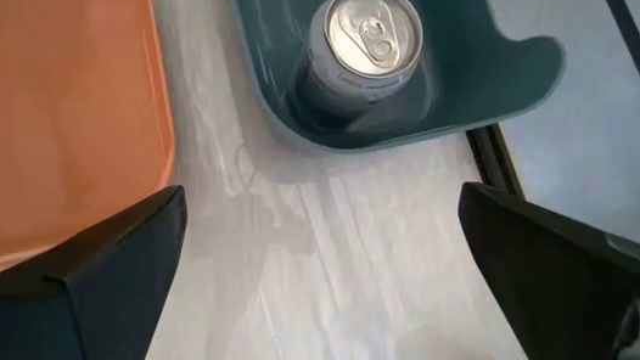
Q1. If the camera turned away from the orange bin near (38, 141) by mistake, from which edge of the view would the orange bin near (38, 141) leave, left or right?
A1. Left.

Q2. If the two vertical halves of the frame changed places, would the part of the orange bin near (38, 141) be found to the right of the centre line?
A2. Yes.

